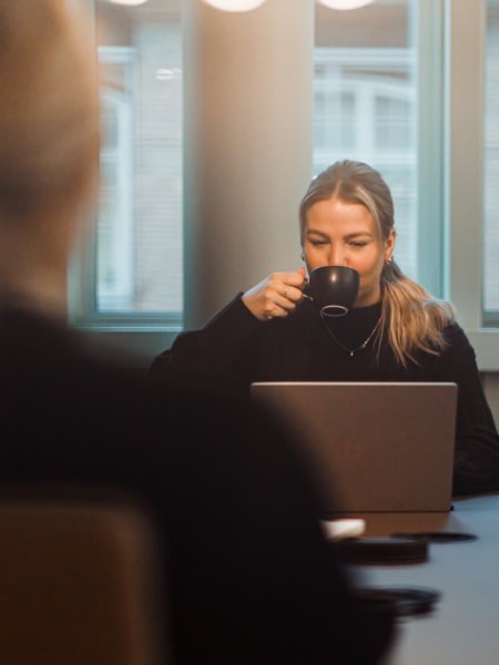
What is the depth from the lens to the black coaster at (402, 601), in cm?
132.3
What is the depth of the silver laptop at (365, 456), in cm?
190.5
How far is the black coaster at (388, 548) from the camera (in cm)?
160.2
